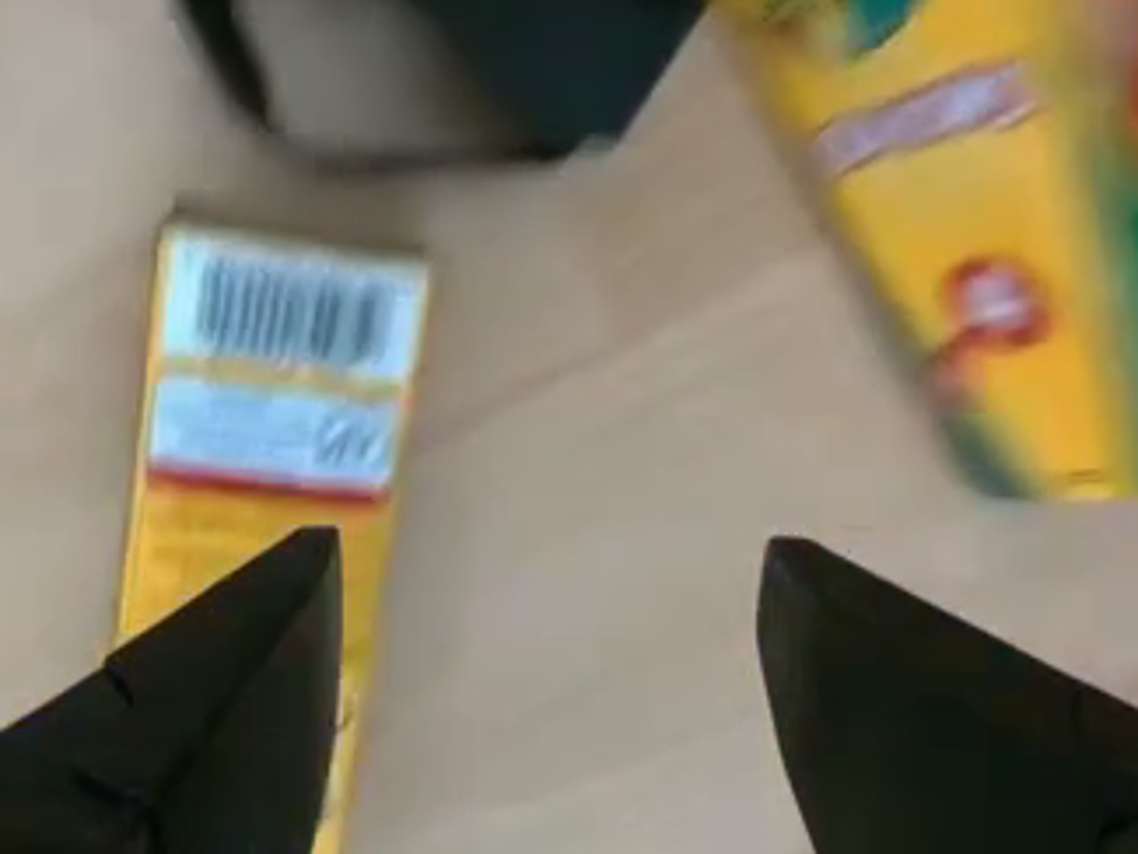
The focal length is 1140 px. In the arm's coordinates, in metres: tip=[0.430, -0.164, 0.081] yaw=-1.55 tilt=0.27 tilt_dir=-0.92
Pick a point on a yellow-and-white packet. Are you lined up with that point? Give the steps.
Yellow-and-white packet: pixel (271, 421)
Going straight down, the gripper lands at: (409, 427)
Gap right in the image: about -0.021 m
Gap up in the image: about 0.001 m
Image right, in the arm's axes = (cos(yaw), sin(yaw)) = (cos(-1.55), sin(-1.55)) = (0.021, -1.000)
Image up, in the arm's axes = (-sin(yaw), cos(yaw)) = (1.000, 0.021)
Move = gap right * image right + gap up * image up = -0.021 * (0.021, -1.000) + 0.001 * (1.000, 0.021) = (0.001, 0.021) m
Target = tip + move = (0.430, -0.164) + (0.001, 0.021) = (0.431, -0.143) m
Length of the move = sqrt(0.001^2 + 0.021^2) = 0.021 m
Lined up (within 0.02 m)? 0.021 >= 0.02, so no
